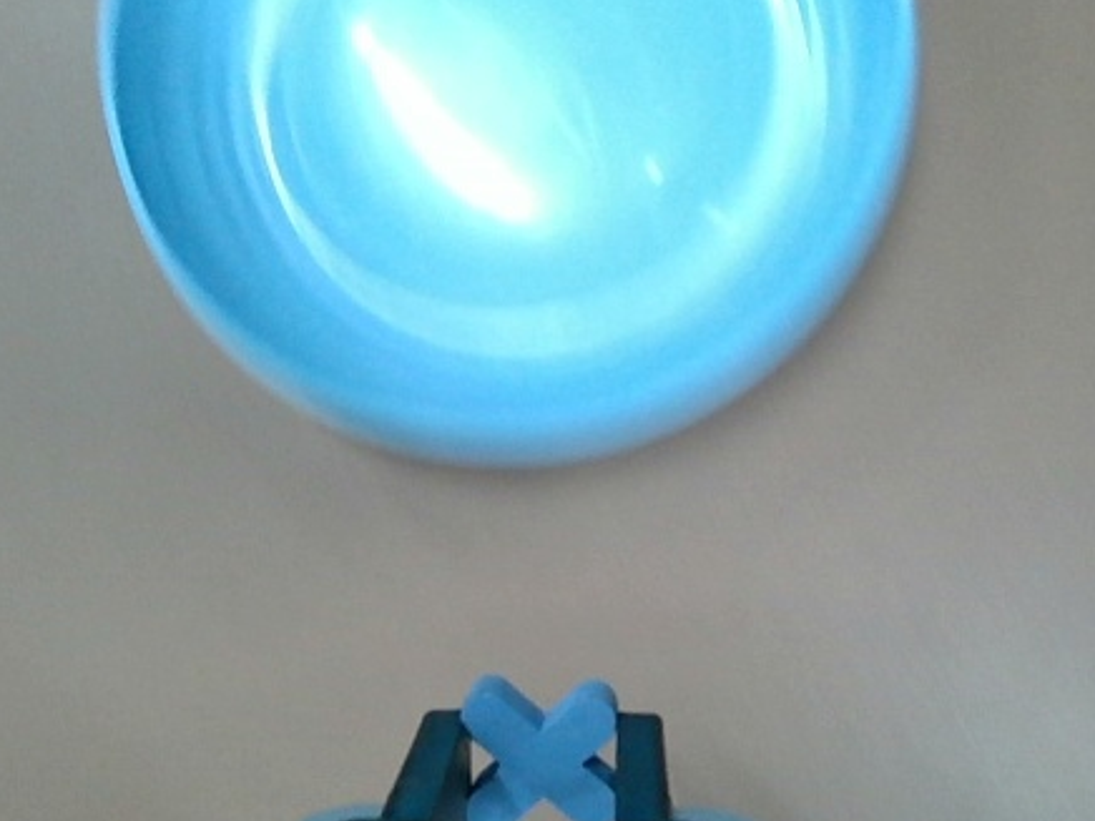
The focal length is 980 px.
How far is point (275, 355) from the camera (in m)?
0.239
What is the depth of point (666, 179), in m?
0.250
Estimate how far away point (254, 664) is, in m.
0.257
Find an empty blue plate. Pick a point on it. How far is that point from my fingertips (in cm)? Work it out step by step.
Where the fingertips would meet: pixel (539, 805), depth ≈ 16.4 cm
Empty blue plate: pixel (518, 126), depth ≈ 25.1 cm
Forward = object depth - fingertip depth = 25.1 - 16.4 = 8.7 cm
Right of the fingertips ≈ -1.1 cm
Down from the fingertips ≈ -14.3 cm
Total distance = √(forward² + right² + down²) = √(8.7² + (-1.1)² + (-14.3)²) = 16.8 cm
